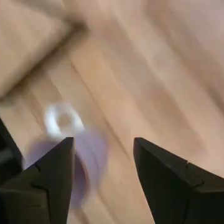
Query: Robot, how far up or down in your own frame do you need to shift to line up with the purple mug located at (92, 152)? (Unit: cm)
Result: down 6.8 cm
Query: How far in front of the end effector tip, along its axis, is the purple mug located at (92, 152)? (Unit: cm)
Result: about 10.2 cm
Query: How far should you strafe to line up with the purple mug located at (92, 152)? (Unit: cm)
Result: left 0.8 cm
